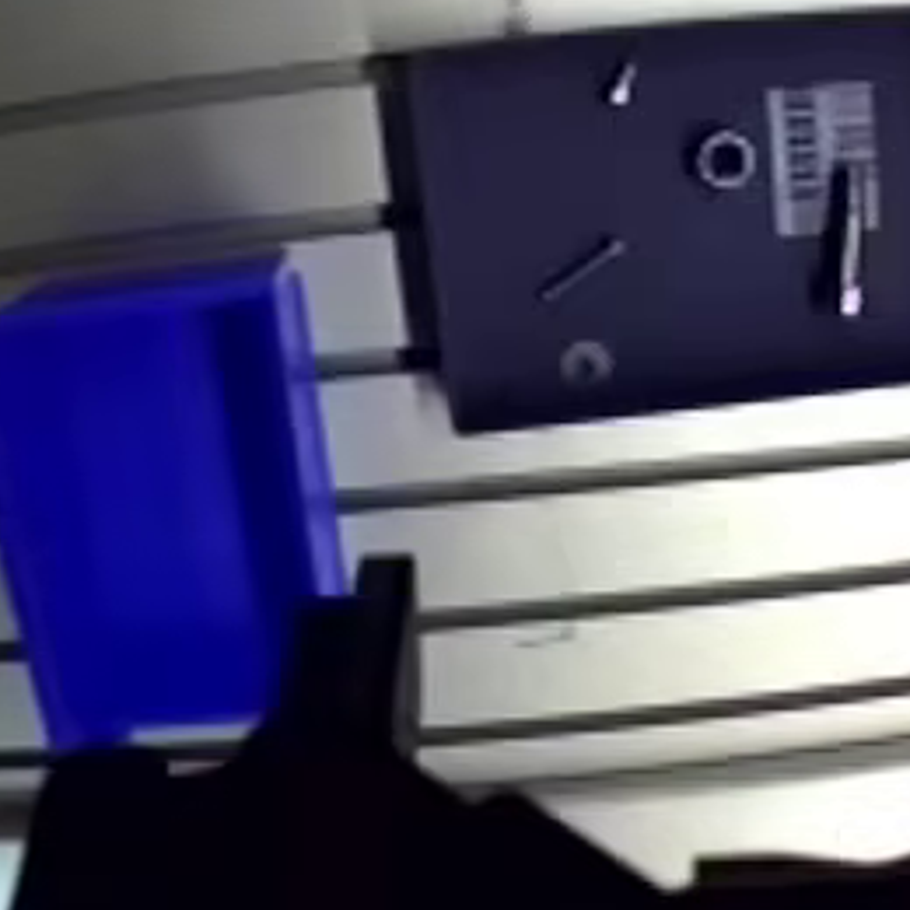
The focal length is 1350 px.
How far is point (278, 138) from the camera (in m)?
0.44
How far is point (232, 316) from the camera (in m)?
0.45
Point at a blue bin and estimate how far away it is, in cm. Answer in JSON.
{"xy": [138, 491], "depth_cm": 47.1}
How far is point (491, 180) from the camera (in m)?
0.44
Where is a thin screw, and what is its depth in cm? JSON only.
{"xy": [582, 267], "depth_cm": 44.3}
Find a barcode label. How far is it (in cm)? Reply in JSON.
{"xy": [803, 117], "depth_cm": 43.3}
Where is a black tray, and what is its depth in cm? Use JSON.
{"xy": [498, 176], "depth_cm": 43.6}
